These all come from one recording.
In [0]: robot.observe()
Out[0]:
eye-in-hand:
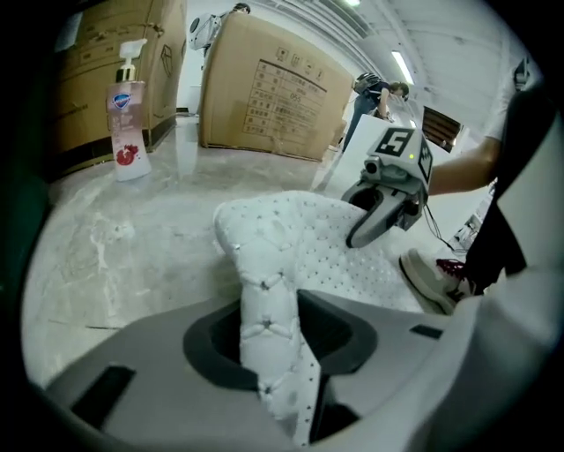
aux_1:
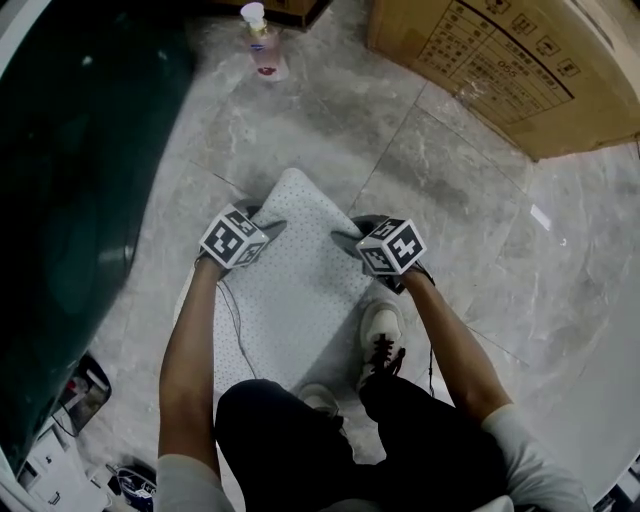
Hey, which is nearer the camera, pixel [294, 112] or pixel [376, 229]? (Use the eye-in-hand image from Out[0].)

pixel [376, 229]

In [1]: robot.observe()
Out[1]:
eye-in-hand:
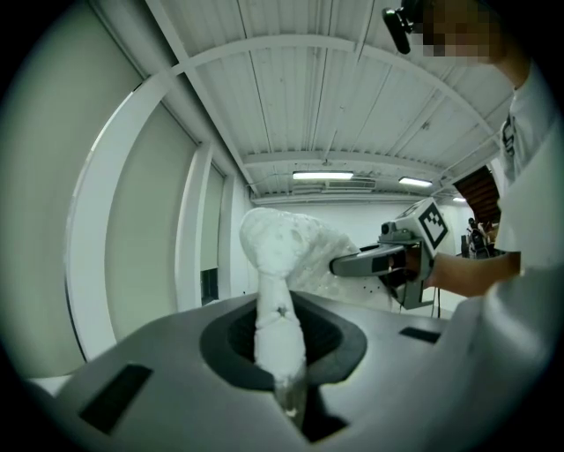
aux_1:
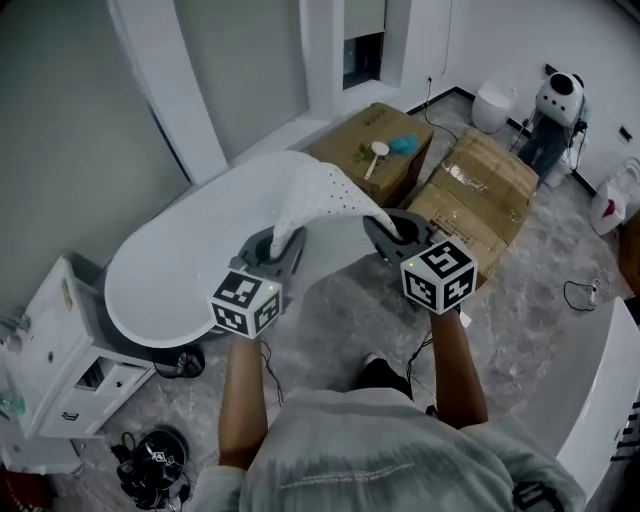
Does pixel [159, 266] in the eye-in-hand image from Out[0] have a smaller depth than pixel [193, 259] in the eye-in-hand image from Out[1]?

yes

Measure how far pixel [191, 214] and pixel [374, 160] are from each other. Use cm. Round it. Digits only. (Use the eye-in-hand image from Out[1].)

299

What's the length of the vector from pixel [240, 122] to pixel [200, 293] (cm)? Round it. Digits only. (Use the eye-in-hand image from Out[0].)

47

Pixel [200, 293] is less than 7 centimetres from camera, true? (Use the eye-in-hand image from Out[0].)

no

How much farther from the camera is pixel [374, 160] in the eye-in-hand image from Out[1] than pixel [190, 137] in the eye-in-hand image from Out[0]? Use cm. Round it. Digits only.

159

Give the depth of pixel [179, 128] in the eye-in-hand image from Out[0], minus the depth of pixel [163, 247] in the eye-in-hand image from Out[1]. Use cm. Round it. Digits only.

-43

